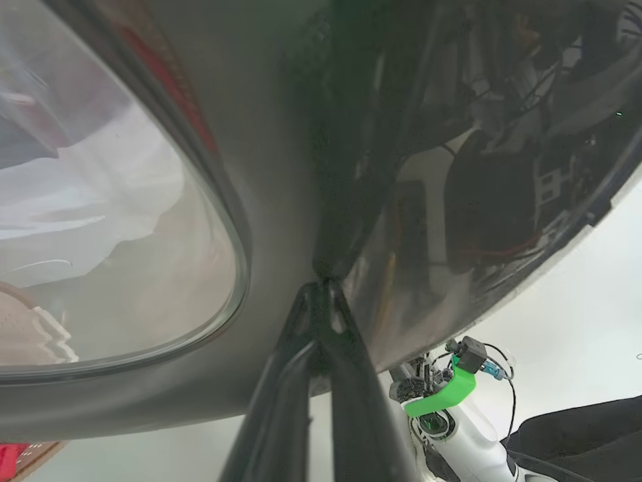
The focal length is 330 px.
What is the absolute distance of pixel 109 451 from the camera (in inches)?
18.62

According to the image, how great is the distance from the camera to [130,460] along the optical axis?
488 millimetres

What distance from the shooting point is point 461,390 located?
35.8cm

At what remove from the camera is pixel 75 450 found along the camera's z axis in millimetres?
447

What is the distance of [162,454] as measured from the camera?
52.0 cm

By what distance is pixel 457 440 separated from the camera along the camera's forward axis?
0.37m

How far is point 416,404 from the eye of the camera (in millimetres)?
377

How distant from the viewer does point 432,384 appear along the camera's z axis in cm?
37.0
